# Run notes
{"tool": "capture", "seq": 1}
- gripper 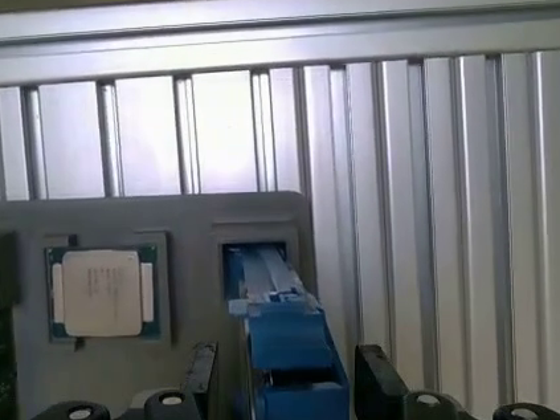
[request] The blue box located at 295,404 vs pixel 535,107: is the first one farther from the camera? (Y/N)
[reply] N
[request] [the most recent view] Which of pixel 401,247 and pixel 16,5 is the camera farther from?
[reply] pixel 16,5
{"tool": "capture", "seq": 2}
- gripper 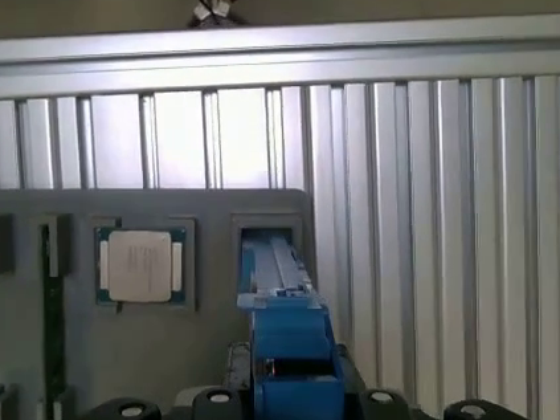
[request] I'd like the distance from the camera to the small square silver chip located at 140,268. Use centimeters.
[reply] about 30.4 centimeters
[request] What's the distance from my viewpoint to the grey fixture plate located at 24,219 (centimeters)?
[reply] about 30.9 centimeters
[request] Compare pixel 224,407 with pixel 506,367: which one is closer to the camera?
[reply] pixel 224,407
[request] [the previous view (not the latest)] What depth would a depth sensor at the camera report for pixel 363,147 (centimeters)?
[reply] about 26.9 centimeters
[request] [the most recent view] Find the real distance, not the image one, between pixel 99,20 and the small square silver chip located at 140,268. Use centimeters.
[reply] about 96.3 centimeters
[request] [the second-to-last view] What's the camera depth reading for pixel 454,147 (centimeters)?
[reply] about 27.2 centimeters
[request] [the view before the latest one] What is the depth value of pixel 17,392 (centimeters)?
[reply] about 26.1 centimeters
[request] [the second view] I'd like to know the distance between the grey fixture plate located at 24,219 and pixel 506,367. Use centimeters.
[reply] about 31.7 centimeters
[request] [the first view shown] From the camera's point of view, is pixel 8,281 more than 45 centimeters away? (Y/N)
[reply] N
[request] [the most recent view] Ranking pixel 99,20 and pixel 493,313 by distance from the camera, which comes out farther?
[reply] pixel 99,20
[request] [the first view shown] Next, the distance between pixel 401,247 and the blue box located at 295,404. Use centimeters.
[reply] about 17.4 centimeters
